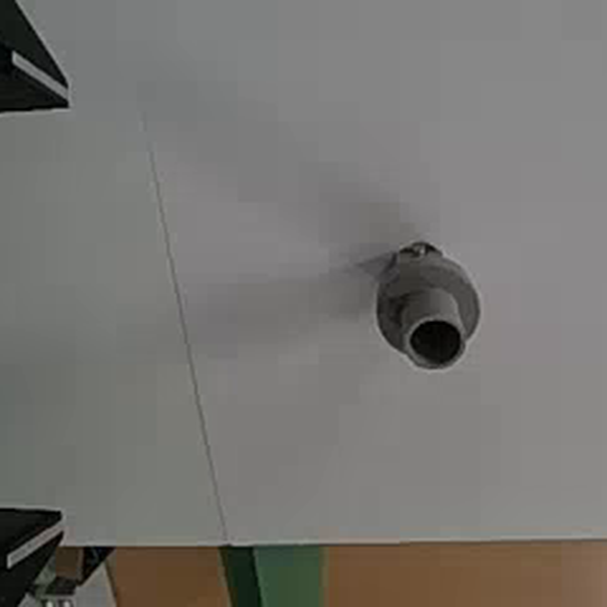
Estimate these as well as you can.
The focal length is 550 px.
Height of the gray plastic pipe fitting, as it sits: 0.125 meters.
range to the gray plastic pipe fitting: 0.318 meters.
